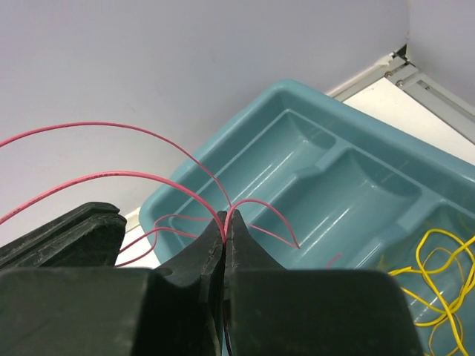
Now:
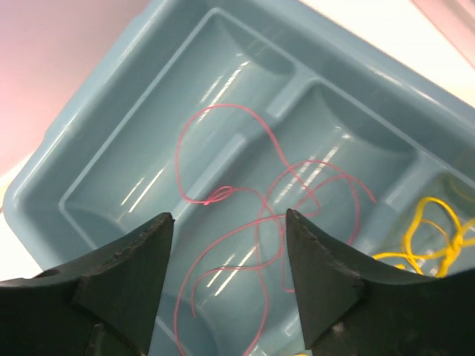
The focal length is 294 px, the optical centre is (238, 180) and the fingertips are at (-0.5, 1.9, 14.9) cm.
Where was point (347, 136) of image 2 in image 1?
[373, 186]
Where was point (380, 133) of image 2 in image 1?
[394, 180]
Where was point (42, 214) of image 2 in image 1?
[160, 222]
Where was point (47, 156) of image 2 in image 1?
[173, 183]
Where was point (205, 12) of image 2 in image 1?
[281, 110]
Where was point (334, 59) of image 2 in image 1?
[363, 133]
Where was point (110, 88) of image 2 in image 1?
[216, 149]
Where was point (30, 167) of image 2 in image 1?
[162, 188]
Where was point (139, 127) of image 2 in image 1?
[227, 177]
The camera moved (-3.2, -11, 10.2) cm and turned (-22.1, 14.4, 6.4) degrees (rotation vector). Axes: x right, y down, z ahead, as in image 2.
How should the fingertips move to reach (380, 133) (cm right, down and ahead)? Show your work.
Match in image 1: (394, 180)
Lens distortion: small
Corrected for the turn = (394, 180) rotated by (22.1, -14.4, -6.4) degrees = (310, 52)
Shift in y = 52 − 133 = -81 px
Pixels from centre = 52 − 180 = -128 px
Depth = (focal length × move down − pixels from centre × move ahead) ÷ shift = (294 × (-11) − (-128) × 10.2) ÷ (-81) = (-3234 − (-1305.6)) ÷ (-81) = -1928.4 ÷ (-81) = 23.8 cm
Right of the camera = (x − centre x) × depth ÷ focal length = (380 − 238) × 23.8 ÷ 294 = 11.5 cm
Down from the camera = (y − centre y) × depth ÷ focal length = (133 − 180) × 23.8 ÷ 294 = -3.8 cm
From the fingertips = (right, down, depth) − fingertips = (11.5, -3.8, 23.8) − (-0.5, 1.9, 14.9) = (12.0, -5.7, 8.9) cm
If I closed now, would that point be between the fingertips? no
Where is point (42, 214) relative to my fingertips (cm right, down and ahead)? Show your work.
Match in image 1: (160, 222)
Lens distortion: small
Corrected for the turn = (160, 222) rotated by (22.1, -14.4, -6.4) degrees = (70, 119)
Shift in y = 119 − 214 = -95 px
Pixels from centre = 119 − 180 = -61 px
Depth = (focal length × move down − pixels from centre × move ahead) ÷ shift = (294 × (-11) − (-61) × 10.2) ÷ (-95) = (-3234 − (-622.2)) ÷ (-95) = -2611.8 ÷ (-95) = 27.5 cm
Right of the camera ≈ -18.6 cm
Down from the camera ≈ 3.3 cm
From the fingertips = (right, down, depth) − fingertips = (-18.6, 3.3, 27.5) − (-0.5, 1.9, 14.9) = (-18.1, 1.4, 12.6) cm
If I closed now, would that point be between the fingertips? no
